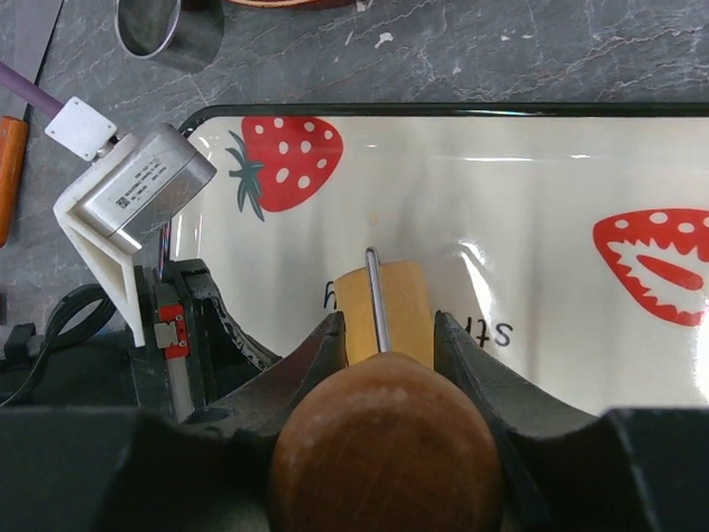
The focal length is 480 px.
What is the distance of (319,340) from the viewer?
0.384 feet

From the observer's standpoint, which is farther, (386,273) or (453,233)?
(453,233)

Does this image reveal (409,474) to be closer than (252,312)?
Yes

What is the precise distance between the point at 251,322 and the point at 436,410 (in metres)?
0.252

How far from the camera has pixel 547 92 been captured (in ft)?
0.689

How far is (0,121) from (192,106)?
21.7cm

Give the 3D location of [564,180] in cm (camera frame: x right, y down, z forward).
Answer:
(9.3, -3.8, 20.4)

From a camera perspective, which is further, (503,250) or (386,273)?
(503,250)

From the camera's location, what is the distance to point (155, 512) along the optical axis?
0.038 m

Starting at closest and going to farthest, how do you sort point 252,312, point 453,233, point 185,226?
point 453,233, point 252,312, point 185,226

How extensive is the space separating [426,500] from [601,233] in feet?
0.566

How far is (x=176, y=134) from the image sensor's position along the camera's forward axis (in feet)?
0.549

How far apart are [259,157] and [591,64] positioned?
0.187 meters

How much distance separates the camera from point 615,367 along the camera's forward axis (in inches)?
7.71

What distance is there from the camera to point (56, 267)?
1.387ft

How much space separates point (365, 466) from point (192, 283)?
14.9 centimetres

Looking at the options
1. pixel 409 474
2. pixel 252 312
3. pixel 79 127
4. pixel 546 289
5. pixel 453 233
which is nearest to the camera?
pixel 409 474

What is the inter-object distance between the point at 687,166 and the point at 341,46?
0.183 metres

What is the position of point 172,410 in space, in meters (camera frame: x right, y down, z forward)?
(-0.064, 0.052, 0.176)

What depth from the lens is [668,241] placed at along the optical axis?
0.603ft

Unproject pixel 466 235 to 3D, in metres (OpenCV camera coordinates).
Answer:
(0.054, -0.014, 0.229)

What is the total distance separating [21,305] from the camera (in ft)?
1.491

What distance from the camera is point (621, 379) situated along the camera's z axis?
0.639 ft
